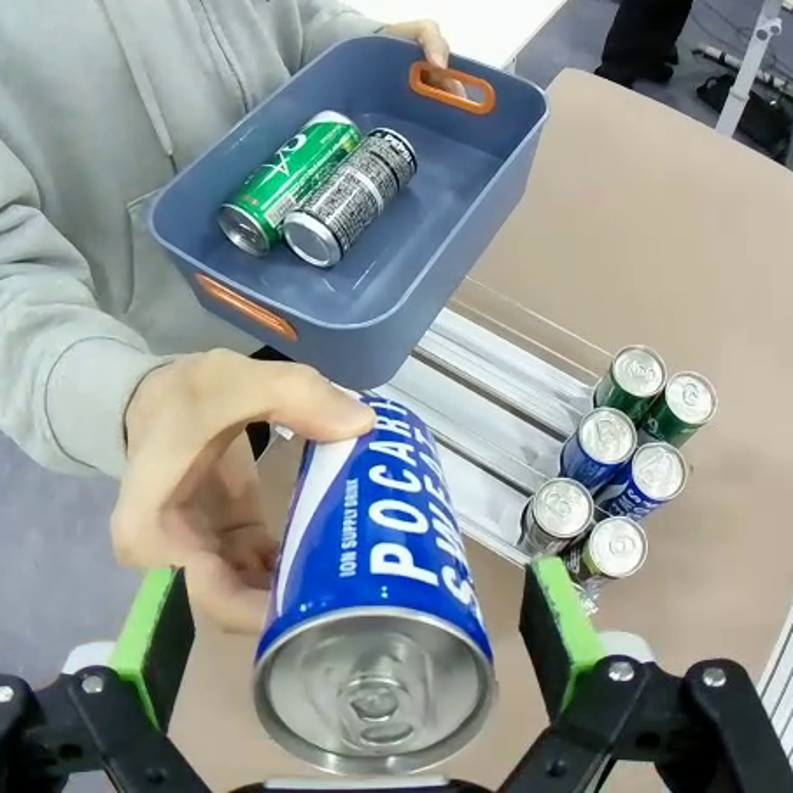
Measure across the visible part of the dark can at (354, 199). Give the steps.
Real span ≈ 4.6 cm
Opposite edges: (329, 175), (373, 217)
Span in pixels = √((373 - 329)² + (217 - 175)²) = 61 px
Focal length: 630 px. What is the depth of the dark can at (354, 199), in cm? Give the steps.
Distance from the camera = focal length · real span / span in pixels = 630 · 4.6 / 61 = 47.5 cm
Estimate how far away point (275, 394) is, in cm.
22.2
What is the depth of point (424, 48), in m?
0.480
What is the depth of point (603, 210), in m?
0.787
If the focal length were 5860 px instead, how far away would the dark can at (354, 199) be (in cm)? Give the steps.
Distance from the camera = focal length · real span / span in pixels = 5860 · 4.6 / 61 = 441.9 cm
